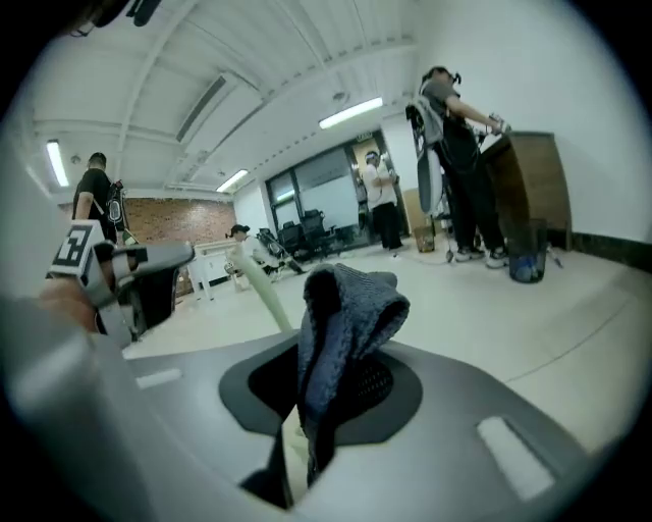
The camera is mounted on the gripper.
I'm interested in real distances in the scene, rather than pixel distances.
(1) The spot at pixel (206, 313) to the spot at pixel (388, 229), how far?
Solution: approximately 243.7 cm
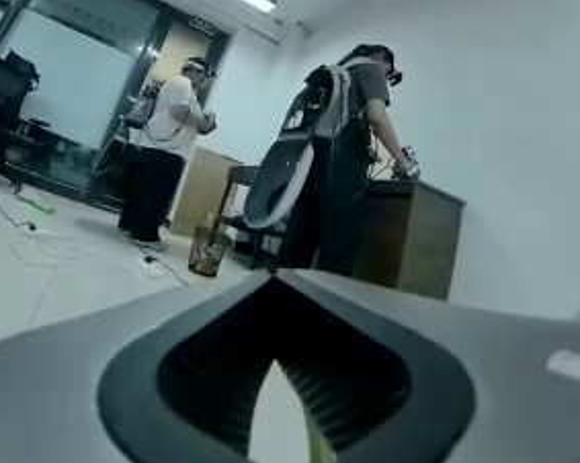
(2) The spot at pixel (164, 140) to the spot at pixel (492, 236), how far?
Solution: approximately 202.7 cm
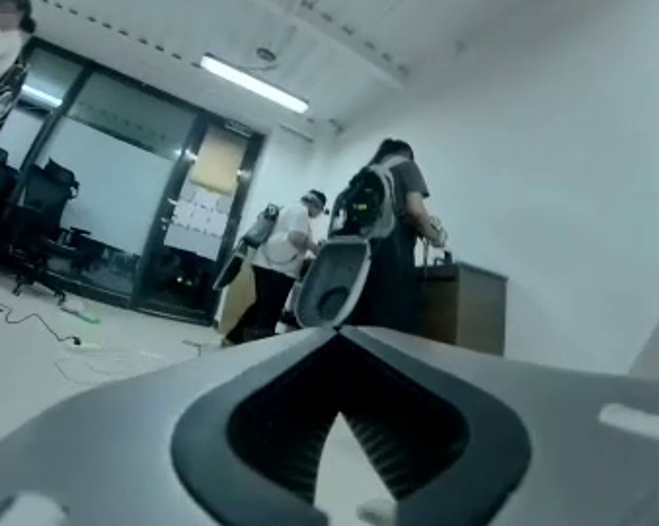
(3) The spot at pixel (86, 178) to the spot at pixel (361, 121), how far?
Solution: approximately 324.6 cm
